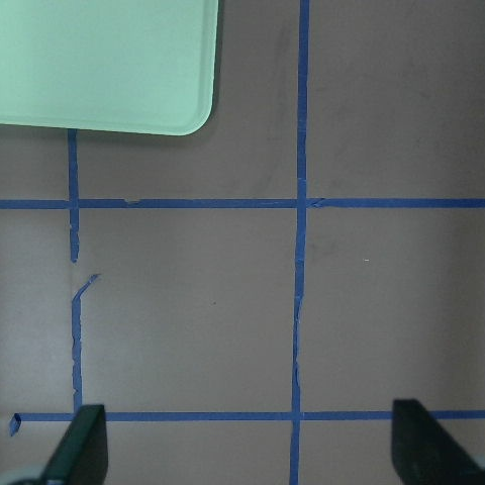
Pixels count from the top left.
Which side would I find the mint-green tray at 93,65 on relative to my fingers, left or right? That's left.
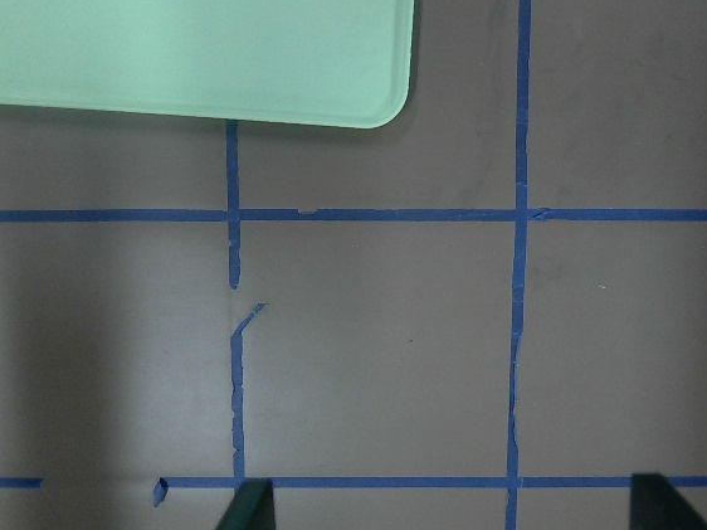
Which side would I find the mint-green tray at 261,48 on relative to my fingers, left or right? That's left.
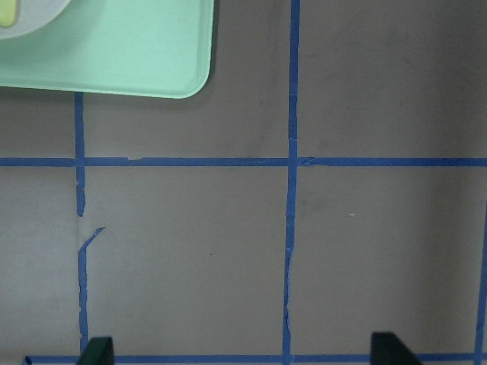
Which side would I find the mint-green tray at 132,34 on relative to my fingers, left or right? That's left.
